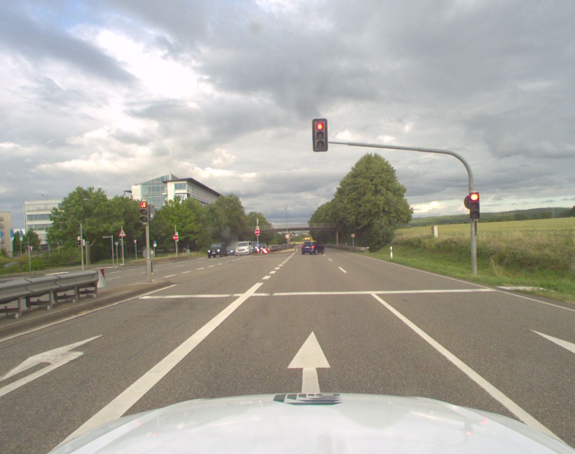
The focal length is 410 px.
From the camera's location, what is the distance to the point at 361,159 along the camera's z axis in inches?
2239

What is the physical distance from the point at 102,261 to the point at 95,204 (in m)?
7.99

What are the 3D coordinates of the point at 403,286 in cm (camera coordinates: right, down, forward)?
(374, 189, 1291)

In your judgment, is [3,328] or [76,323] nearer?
[3,328]

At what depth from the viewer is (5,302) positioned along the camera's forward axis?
26.6 ft

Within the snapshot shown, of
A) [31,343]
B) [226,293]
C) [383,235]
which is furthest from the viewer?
[383,235]

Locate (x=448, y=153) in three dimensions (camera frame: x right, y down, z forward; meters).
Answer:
(6.82, -3.05, 17.03)

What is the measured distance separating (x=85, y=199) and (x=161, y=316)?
56.7 m

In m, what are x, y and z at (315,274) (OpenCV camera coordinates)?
(1.33, 2.15, 18.66)

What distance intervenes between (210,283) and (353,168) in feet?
147

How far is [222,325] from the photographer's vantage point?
7.54m

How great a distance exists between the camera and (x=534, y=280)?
1318 cm

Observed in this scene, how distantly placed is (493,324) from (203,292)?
857 centimetres

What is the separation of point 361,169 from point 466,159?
37819 millimetres

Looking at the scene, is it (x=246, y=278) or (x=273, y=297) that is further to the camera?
(x=246, y=278)

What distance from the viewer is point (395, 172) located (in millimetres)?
59092

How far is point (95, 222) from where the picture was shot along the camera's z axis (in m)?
56.5

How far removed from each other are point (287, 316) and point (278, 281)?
743 centimetres

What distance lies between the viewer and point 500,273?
660 inches

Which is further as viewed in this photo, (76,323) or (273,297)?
(273,297)

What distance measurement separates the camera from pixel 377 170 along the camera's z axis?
55.2 m

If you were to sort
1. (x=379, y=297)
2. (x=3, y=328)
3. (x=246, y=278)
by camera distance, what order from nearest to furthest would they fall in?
(x=3, y=328) < (x=379, y=297) < (x=246, y=278)

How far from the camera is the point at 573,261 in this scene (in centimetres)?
1515
